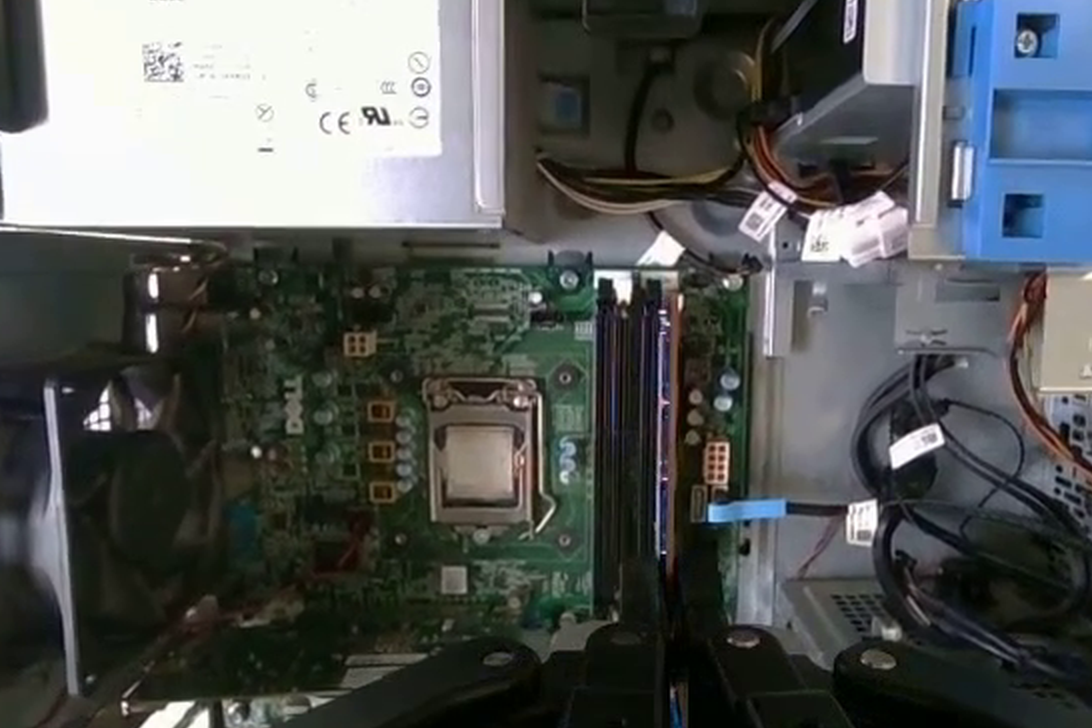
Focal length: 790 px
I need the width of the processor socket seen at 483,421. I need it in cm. 4.9cm or so.
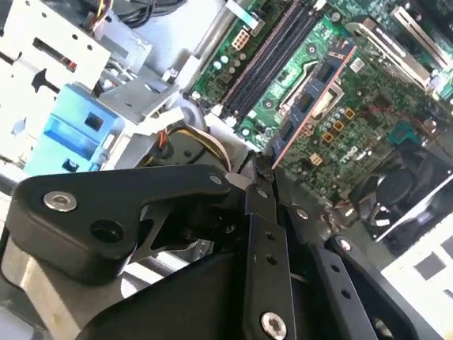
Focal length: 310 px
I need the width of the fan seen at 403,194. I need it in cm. 9.1cm or so.
